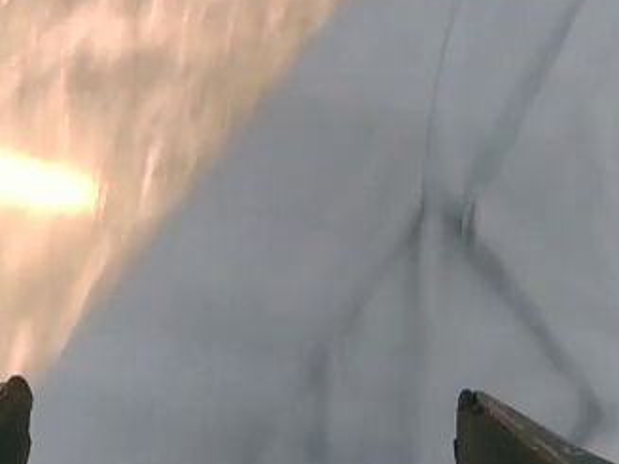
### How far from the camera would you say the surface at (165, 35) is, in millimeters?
313 millimeters

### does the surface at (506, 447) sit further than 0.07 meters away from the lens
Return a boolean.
true

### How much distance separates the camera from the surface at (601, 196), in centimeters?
36.0 centimeters

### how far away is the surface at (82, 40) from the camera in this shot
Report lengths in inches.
12.0 inches

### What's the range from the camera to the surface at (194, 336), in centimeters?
30.9 centimeters

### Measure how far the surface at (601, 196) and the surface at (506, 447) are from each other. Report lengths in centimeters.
27.0 centimeters

